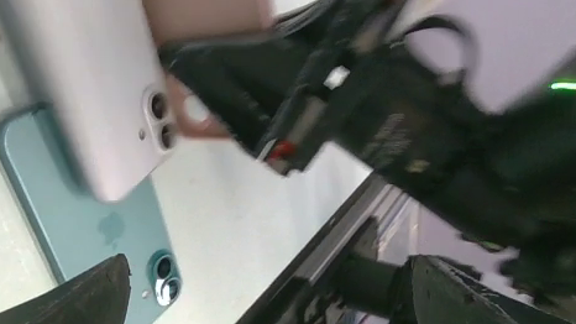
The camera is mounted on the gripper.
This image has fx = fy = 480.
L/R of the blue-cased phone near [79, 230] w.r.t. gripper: Left
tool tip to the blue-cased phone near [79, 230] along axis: 0.07 m
